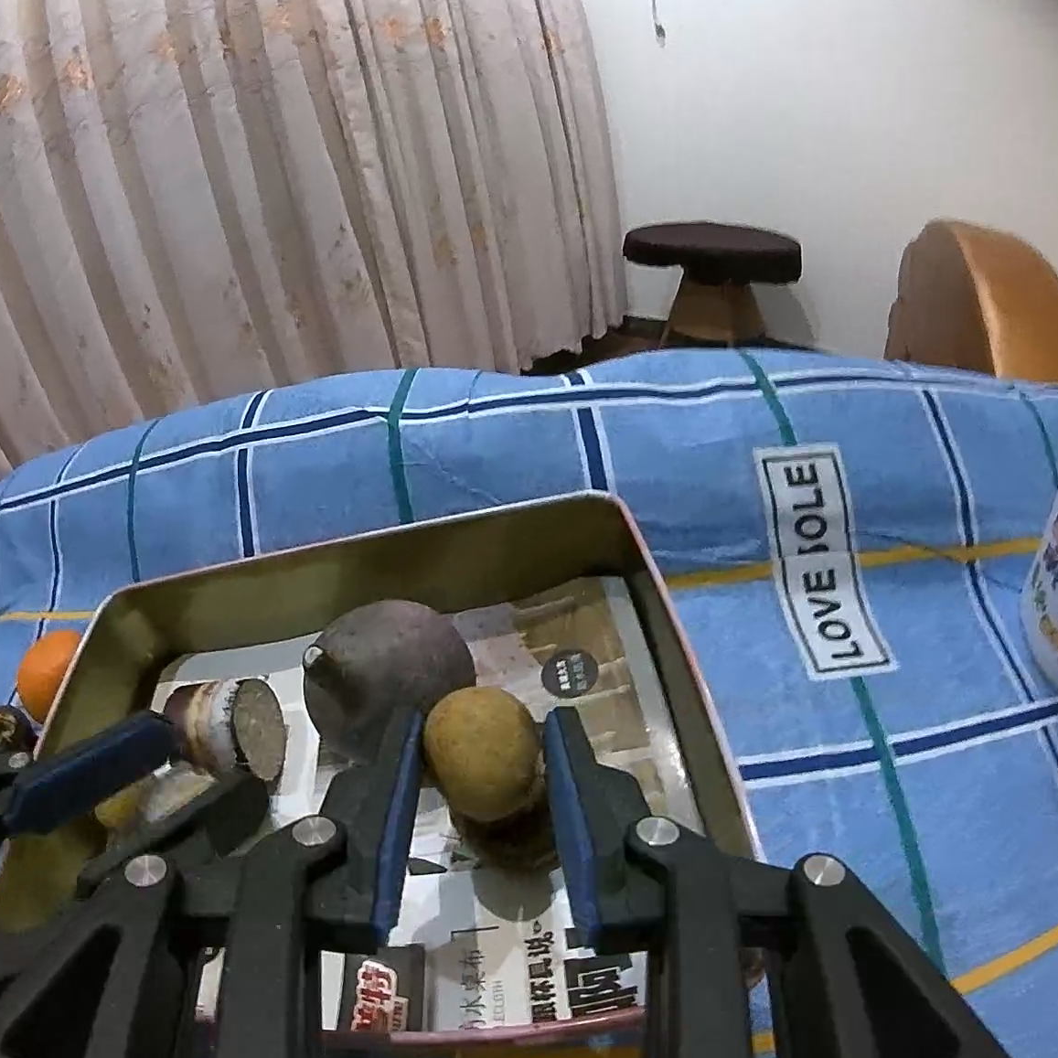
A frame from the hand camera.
More than 0.04 metres wide: is that true of the yellow-brown round fruit at x=479, y=739?
Answer:
no
